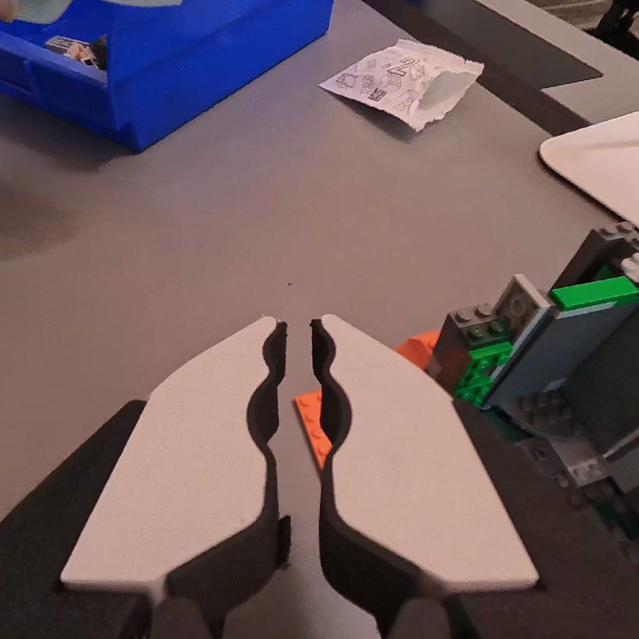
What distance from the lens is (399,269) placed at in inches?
10.77

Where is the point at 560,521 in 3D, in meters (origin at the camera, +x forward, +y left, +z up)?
(0.071, -0.036, -0.031)

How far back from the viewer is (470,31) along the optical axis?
1.704 feet

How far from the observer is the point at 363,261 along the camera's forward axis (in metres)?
0.275

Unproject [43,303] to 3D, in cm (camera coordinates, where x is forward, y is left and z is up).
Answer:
(22.9, 13.5, 0.7)

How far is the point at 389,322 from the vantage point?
247 mm

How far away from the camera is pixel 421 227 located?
30.0 centimetres

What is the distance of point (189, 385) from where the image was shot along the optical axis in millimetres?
98

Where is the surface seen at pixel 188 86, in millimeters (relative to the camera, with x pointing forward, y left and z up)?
(333, 90, 155)

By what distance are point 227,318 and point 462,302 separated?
12.6 centimetres

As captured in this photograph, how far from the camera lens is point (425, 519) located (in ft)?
0.231

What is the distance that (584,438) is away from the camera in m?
0.203

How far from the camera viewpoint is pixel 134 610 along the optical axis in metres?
0.057
